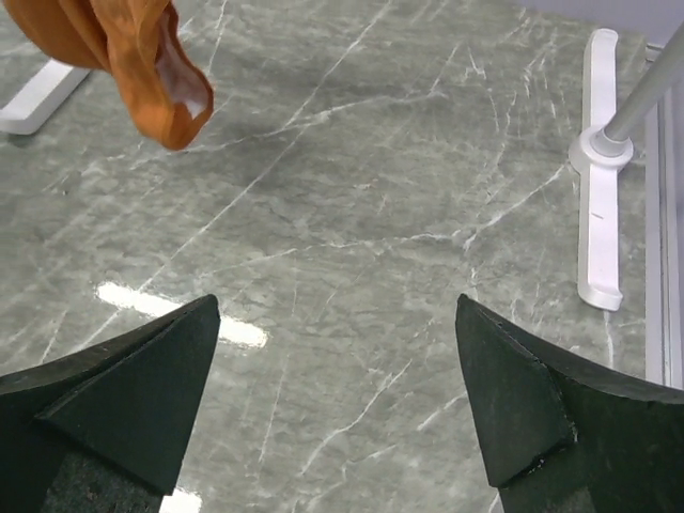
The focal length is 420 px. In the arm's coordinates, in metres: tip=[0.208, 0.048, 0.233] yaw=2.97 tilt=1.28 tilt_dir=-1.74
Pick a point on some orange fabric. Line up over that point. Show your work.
Orange fabric: pixel (126, 37)
Going straight down, the gripper lands at: (343, 381)
Gap right in the image ≈ -0.137 m
Gap up in the image ≈ 0.184 m
Image right, in the arm's axes = (cos(yaw), sin(yaw)) = (cos(2.97), sin(2.97)) = (-0.985, 0.171)
Image up, in the arm's axes = (-sin(yaw), cos(yaw)) = (-0.171, -0.985)
Move = gap right × image right + gap up × image up = -0.137 × (-0.985, 0.171) + 0.184 × (-0.171, -0.985) = (0.103, -0.205) m
New position = tip + move = (0.208, 0.048) + (0.103, -0.205) = (0.311, -0.157) m
Length of the move = √(0.103² + (-0.205)²) = 0.229 m
Lined up to begin with (within 0.02 m)? 0.229 ≥ 0.02, so no
